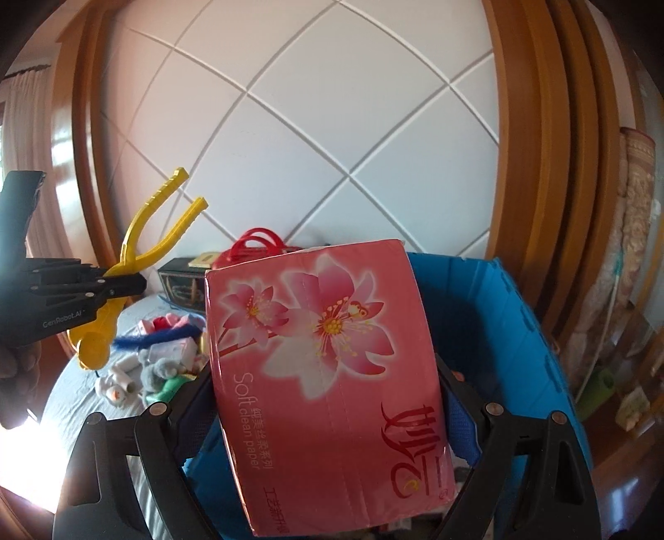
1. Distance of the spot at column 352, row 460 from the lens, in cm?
8 cm.
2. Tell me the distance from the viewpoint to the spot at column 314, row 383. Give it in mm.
87 mm.
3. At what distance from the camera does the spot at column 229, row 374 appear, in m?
0.09 m.
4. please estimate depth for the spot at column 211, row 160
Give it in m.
0.69 m.
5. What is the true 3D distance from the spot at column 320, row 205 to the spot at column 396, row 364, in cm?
68 cm.
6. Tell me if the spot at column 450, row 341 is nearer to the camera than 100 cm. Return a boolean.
True
